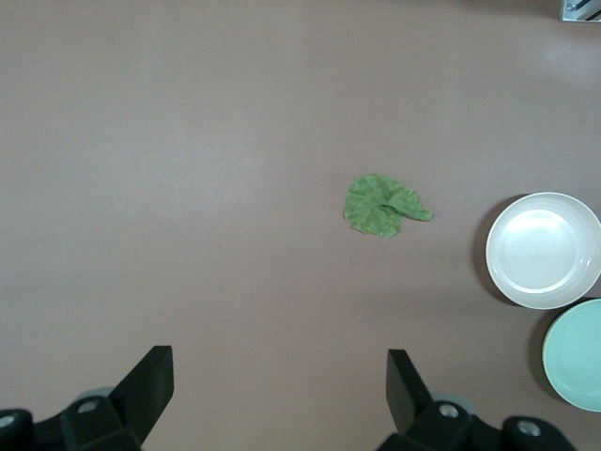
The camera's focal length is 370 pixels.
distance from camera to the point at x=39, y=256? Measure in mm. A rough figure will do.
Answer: about 658 millimeters
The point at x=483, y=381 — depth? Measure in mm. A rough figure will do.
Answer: about 648 millimeters
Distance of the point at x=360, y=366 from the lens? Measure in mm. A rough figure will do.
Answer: about 653 millimeters
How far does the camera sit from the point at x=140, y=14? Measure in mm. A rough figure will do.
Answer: about 625 millimeters
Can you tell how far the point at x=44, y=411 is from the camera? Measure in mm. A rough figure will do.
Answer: about 676 millimeters
